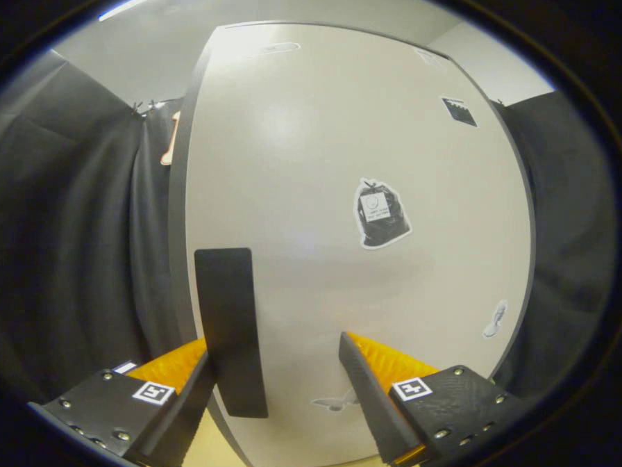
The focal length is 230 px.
the spot at (161, 240) range from camera ... 60.2 cm
depth of the spot at (101, 187) ... 47.9 cm
depth to the spot at (99, 203) ... 47.0 cm
